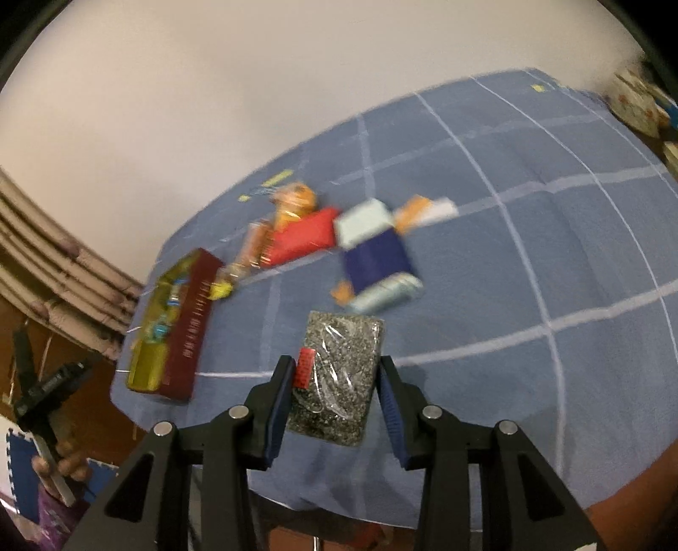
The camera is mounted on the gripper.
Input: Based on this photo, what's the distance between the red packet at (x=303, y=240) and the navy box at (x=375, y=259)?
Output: The direct distance between the red packet at (x=303, y=240) and the navy box at (x=375, y=259) works out to 4.2 in.
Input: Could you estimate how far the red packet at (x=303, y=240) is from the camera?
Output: The distance between the lens and the red packet at (x=303, y=240) is 11.5 in.
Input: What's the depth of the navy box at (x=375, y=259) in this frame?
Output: The navy box at (x=375, y=259) lies at roughly 8.6 in from the camera.
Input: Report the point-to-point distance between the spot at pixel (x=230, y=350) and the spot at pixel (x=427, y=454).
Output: As the crow flies, the spot at pixel (x=230, y=350) to the spot at pixel (x=427, y=454) is 11.0 in.
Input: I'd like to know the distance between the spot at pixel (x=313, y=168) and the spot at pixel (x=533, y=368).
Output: The spot at pixel (x=313, y=168) and the spot at pixel (x=533, y=368) sit about 16.8 in from each other.
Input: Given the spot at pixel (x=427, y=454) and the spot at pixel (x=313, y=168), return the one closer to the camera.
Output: Of the spot at pixel (x=427, y=454) and the spot at pixel (x=313, y=168), the camera is closer to the spot at pixel (x=427, y=454).
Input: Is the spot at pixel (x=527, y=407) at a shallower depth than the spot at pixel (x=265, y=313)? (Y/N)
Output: Y
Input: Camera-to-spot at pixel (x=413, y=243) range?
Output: The estimated depth of the spot at pixel (x=413, y=243) from the camera is 8.9 in.
